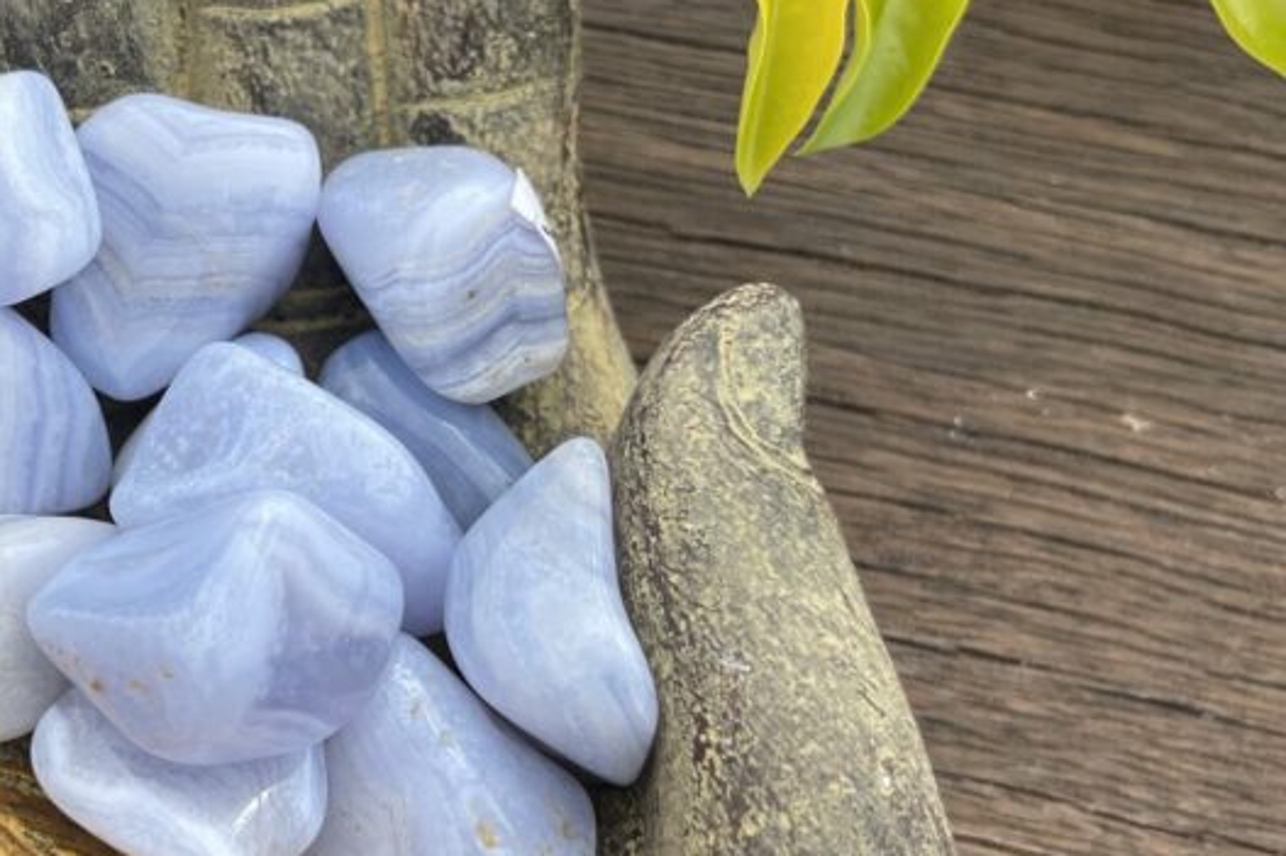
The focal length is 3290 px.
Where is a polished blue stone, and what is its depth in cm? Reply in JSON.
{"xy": [225, 627], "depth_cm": 22.4}
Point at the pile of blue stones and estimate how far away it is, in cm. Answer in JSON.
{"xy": [235, 493], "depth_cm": 23.5}
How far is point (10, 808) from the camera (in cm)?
24.5
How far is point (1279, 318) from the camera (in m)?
0.29
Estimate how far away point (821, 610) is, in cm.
23.6
